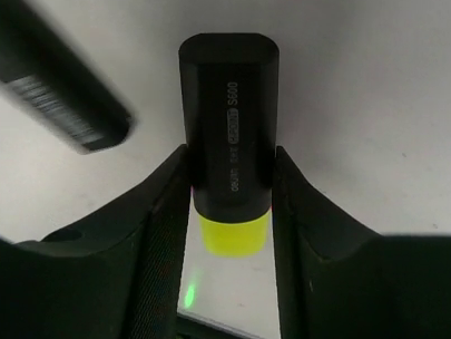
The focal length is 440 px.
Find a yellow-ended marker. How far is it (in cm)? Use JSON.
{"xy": [229, 70], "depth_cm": 10.5}
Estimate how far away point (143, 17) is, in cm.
12.3
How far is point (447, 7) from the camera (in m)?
0.106
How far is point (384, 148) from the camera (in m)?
0.150
